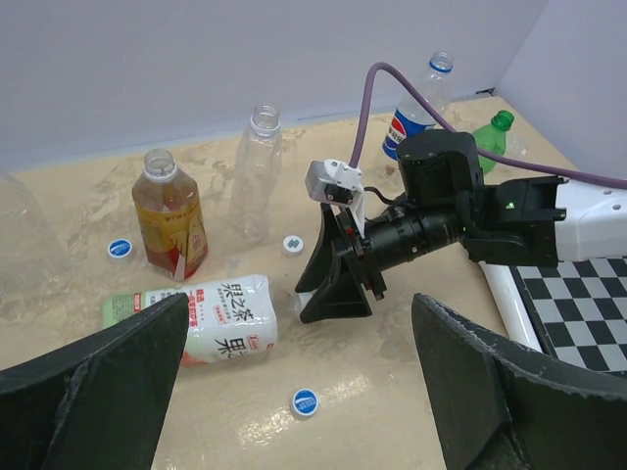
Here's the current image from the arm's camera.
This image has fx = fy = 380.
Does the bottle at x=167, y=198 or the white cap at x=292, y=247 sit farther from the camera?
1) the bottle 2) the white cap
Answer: 2
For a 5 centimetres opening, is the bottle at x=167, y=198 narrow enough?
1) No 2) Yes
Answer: 1
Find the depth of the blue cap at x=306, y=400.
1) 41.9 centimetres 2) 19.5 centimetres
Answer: 1
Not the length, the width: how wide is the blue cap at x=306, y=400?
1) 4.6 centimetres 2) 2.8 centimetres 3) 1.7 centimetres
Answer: 2
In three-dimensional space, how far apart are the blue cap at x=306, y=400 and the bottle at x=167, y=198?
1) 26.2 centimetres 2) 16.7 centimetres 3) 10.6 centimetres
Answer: 1
